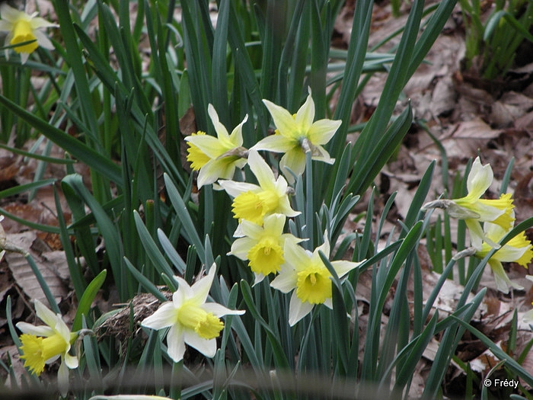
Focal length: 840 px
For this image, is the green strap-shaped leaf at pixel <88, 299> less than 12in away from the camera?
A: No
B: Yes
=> A
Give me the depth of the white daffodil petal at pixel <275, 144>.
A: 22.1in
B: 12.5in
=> A
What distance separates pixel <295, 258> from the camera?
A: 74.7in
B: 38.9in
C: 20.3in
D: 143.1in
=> C
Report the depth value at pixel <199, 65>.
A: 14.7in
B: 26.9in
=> B
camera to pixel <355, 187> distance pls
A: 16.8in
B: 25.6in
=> B
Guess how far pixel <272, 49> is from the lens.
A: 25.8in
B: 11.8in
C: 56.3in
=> A
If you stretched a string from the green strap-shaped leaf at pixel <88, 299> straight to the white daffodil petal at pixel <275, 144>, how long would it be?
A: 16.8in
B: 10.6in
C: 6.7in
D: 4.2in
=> C
